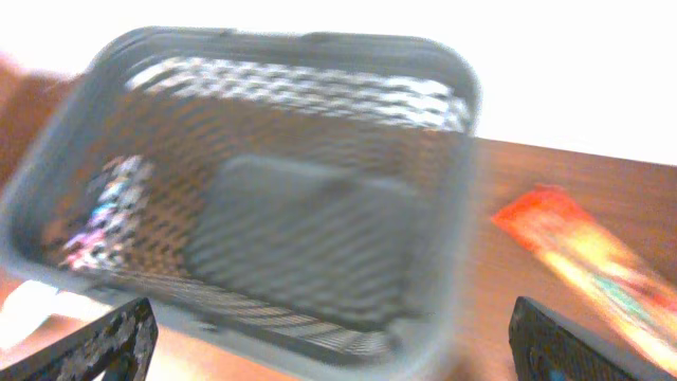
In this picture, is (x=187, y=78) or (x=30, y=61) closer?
(x=187, y=78)

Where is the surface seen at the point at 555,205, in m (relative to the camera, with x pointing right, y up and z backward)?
(0.312, -0.023, -0.482)

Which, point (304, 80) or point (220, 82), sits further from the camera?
point (220, 82)

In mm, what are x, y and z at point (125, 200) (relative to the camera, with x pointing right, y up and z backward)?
(-278, -15, -451)

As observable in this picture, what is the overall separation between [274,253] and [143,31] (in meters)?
0.339

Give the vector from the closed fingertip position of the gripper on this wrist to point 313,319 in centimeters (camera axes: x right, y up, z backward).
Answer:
(-3.0, -14.5, -38.2)

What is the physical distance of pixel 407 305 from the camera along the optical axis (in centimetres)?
46.3

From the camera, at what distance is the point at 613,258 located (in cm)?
43.9

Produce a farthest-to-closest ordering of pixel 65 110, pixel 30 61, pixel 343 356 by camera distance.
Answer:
pixel 30 61
pixel 65 110
pixel 343 356

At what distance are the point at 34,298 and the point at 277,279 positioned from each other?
1.401 feet

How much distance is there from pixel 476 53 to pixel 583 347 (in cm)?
43.3

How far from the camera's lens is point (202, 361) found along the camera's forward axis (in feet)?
1.667

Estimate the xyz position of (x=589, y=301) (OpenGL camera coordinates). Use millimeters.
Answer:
(332, -146, -444)

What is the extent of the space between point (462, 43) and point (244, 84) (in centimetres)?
26.9

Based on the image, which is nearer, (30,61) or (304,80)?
(304,80)

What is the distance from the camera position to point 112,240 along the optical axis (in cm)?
43.0

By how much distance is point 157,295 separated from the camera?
0.964 ft

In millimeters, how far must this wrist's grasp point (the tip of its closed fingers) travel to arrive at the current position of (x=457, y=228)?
171

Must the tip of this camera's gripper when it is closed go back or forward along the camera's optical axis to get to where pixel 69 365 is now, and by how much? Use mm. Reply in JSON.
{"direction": "back", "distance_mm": 33}

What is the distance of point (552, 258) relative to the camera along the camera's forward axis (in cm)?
46.1

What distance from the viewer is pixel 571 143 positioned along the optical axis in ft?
1.718

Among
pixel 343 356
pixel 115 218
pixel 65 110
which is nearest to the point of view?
pixel 343 356

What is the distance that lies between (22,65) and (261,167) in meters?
0.797

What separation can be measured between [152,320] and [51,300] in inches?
26.94

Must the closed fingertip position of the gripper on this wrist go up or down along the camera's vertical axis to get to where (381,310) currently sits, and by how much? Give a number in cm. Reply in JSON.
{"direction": "down", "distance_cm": 13.0}

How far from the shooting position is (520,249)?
1.615 ft

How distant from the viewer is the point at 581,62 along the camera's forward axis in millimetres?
392
